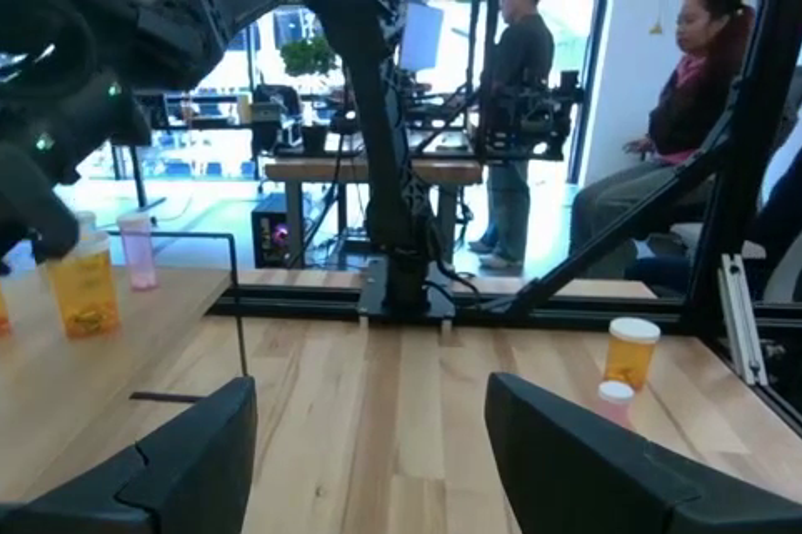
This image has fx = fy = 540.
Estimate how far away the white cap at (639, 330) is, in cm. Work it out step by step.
True size ~ 4.8 cm
Opposite edges: (611, 330), (659, 330)
Apparent size = 659 - 611 = 48 px
Distance from the camera = focal length * true size / apparent size = 540 * 4.8 / 48 = 54.0 cm
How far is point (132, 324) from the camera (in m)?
0.399
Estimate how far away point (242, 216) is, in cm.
372.1
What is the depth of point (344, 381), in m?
0.598
